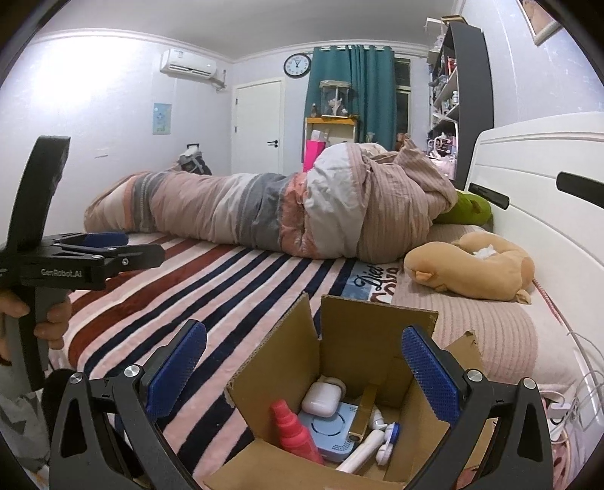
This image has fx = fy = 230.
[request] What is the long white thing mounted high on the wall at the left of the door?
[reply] An air conditioner
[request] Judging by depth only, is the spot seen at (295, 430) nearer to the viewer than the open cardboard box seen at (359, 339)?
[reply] Yes.
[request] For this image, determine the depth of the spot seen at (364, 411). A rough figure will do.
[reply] Approximately 23 centimetres.
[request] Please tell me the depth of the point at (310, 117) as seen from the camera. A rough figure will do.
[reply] Approximately 262 centimetres.
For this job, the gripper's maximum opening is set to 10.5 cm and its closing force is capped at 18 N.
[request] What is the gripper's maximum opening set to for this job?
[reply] The gripper's maximum opening is set to 10.5 cm.
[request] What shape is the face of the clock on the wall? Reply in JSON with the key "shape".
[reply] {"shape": "round"}
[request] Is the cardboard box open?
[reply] Yes, it is open.
